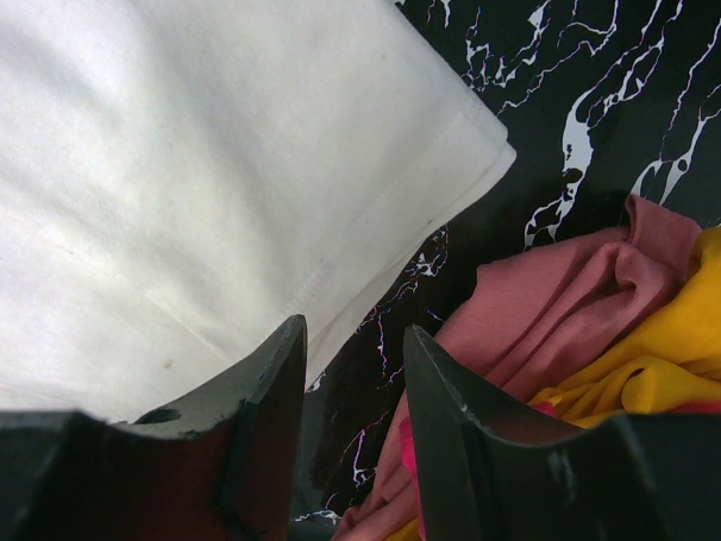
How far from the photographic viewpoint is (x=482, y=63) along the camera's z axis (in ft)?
0.55

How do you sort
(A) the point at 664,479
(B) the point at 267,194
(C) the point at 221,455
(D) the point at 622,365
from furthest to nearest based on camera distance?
1. (D) the point at 622,365
2. (B) the point at 267,194
3. (C) the point at 221,455
4. (A) the point at 664,479

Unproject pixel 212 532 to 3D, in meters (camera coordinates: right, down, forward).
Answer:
(-0.020, 0.036, 0.063)

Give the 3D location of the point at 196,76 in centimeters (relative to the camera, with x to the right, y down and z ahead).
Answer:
(-5.0, -5.9, 14.1)

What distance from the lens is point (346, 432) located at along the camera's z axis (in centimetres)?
23.1

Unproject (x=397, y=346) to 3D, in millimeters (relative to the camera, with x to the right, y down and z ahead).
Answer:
(17, 35, 216)

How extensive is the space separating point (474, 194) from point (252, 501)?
0.13m

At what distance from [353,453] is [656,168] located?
0.20 metres

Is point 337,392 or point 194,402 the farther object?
point 337,392

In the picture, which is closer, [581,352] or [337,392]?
[581,352]

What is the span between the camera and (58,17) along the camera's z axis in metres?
0.12

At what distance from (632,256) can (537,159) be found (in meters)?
0.05

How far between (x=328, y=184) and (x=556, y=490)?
135 millimetres

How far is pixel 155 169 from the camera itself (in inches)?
5.70

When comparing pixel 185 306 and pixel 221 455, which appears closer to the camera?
pixel 221 455

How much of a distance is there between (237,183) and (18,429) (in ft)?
0.43

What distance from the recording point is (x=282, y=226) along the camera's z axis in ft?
0.55

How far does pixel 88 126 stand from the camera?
13.5cm

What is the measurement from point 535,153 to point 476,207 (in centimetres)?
3.2

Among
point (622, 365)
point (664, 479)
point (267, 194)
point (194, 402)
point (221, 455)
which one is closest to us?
point (664, 479)

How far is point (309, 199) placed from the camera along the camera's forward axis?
166 millimetres

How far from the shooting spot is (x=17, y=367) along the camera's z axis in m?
0.16

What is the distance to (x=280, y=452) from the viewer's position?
10.0cm
